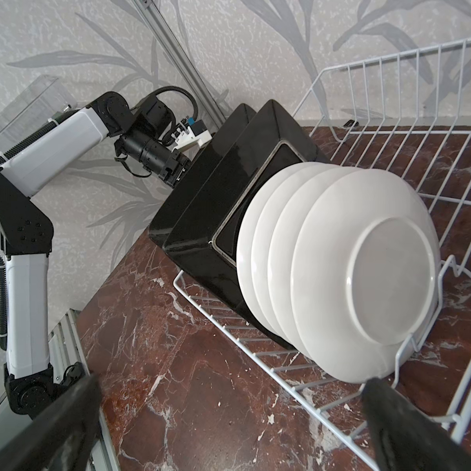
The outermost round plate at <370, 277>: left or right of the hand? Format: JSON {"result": "right"}
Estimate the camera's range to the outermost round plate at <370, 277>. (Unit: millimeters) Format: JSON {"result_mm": 240}
